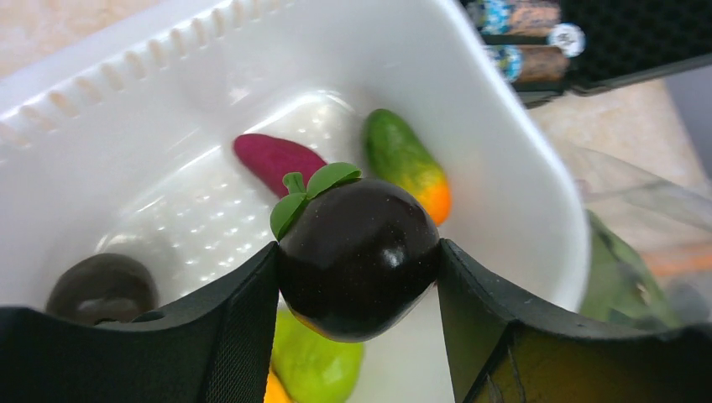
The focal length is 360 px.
Operator: How far should the jaws open to grab the dark purple eggplant located at (354, 230) (inches)? Format: JSON
Robot: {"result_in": 2}
